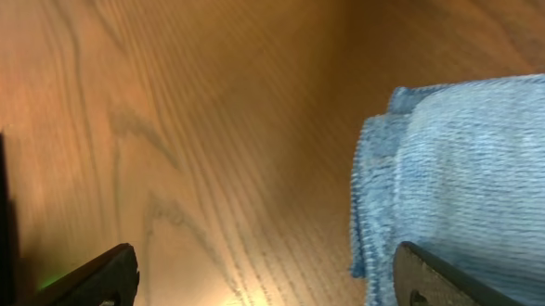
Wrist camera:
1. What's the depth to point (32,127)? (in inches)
12.9 inches
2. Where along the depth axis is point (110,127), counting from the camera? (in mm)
266 millimeters
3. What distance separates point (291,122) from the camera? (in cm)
18.9 centimeters
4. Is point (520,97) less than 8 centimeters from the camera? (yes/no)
no
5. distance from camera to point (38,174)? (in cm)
29.7 centimeters
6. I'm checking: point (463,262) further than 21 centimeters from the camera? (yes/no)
no
